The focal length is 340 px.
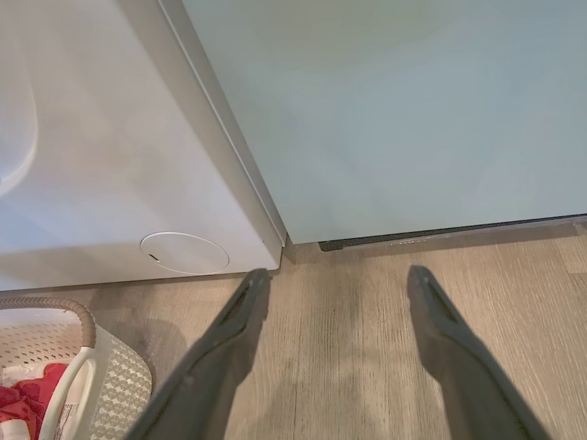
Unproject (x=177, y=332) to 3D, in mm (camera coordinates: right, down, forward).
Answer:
(-166, 164, 502)

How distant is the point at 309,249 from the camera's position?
1.735ft

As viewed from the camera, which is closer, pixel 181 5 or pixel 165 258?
pixel 181 5

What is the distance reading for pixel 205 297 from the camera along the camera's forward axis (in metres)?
0.526

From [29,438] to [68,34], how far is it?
18.29 inches

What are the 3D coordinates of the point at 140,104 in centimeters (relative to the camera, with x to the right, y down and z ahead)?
(-11.7, -8.9, 27.2)

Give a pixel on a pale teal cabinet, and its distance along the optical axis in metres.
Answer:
(446, 98), 0.252 metres

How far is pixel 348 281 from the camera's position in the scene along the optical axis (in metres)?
0.478

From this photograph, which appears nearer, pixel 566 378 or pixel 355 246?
pixel 566 378

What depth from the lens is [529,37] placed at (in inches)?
8.24

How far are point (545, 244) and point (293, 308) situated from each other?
0.369 meters

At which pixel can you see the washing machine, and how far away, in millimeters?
(65, 146), 315 millimeters

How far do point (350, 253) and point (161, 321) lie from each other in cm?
30.0

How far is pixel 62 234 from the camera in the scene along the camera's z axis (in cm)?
44.0

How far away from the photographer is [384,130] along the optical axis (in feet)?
0.925

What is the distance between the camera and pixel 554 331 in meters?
0.367

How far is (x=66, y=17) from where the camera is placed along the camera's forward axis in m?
0.222

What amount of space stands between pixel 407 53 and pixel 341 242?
0.269m

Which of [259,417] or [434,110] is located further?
[259,417]
